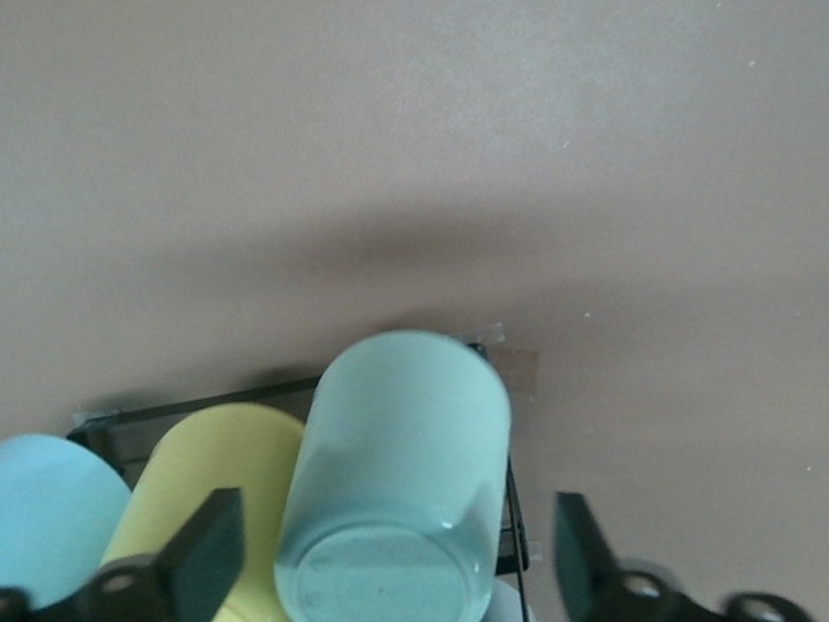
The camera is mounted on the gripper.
Is the yellow cup at [236, 445] sitting left or right of the fingertips?
Answer: left
How far am I from the light blue cup at [394, 513], measured at the fingertips?
Answer: 0.019 metres
Quick one: in the hand's frame, is the yellow cup at [236, 445] up or down from the tool line, and how far?
Answer: up 0.007 metres
Determine if the end effector, advanced 0.042 metres along its pointing direction, would still be short of the yellow cup at [236, 445].
Answer: no
